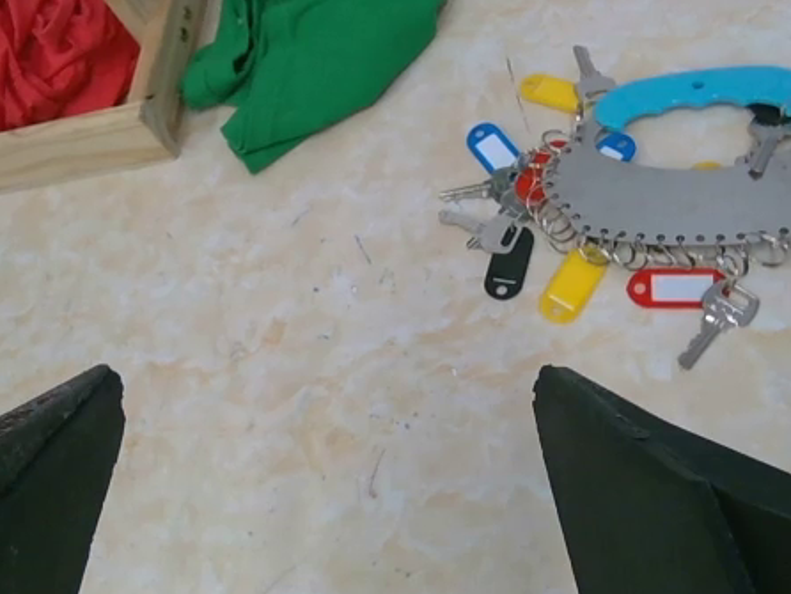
To line the silver key at (724, 312) up horizontally with the yellow tag at (573, 284) in the image, which way should it not slide, left or right?
Right.
Viewing this image upside down (turned, not mirrored), which side of the yellow tag at (573, 284) is the silver key at (724, 312) on, left or right?
Left.
